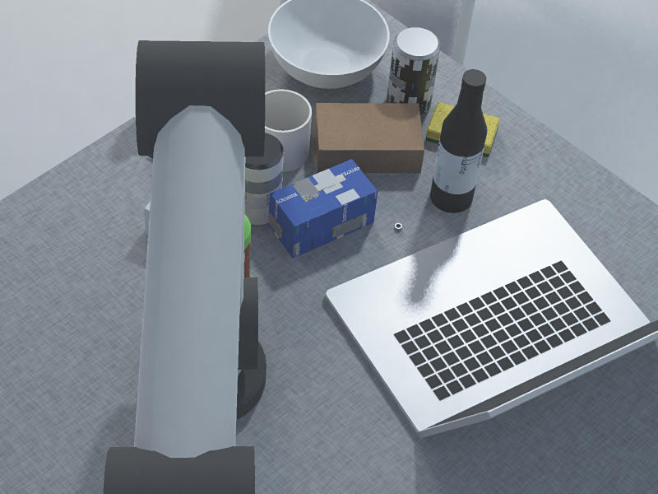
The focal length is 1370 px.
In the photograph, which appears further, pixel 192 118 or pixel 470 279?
pixel 470 279

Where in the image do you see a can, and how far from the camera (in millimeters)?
(414,67), 1917 millimeters

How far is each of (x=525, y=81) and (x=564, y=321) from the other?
131.8cm

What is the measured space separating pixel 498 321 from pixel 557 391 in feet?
0.39

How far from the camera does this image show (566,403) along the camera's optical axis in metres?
1.71

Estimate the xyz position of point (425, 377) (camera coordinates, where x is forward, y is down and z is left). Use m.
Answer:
(1.706, 0.162, -0.120)

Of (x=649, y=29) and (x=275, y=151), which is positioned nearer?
(x=275, y=151)

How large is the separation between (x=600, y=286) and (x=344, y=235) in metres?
0.35

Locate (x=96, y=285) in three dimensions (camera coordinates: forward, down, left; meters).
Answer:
(1.780, 0.050, 0.302)

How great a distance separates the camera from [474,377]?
1.71 m

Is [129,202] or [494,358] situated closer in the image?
[494,358]

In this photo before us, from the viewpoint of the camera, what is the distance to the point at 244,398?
5.400 ft

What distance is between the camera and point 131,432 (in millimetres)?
1648

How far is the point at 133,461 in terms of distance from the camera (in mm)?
1088

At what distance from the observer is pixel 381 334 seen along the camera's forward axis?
1743 mm

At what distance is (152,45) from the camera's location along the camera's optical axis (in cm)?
127.1

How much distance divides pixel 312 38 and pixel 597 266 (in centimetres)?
56.9

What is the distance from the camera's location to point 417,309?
1.77 metres
